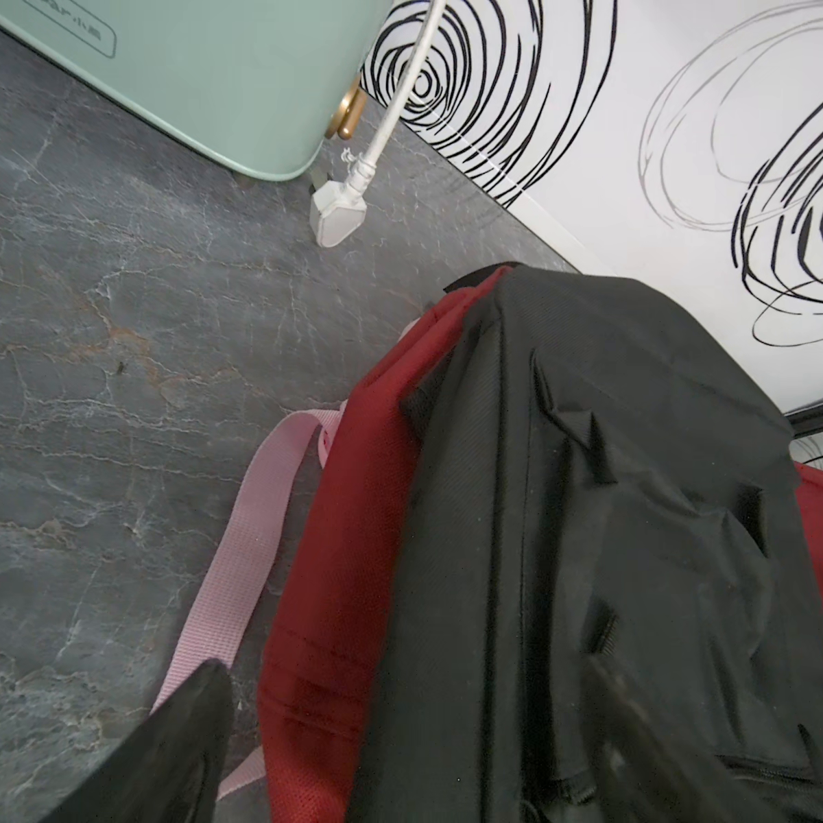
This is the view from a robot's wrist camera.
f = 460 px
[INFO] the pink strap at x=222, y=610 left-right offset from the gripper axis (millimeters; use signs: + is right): -75
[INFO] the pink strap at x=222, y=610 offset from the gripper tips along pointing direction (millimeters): 74
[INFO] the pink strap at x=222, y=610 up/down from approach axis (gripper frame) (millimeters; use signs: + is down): 66
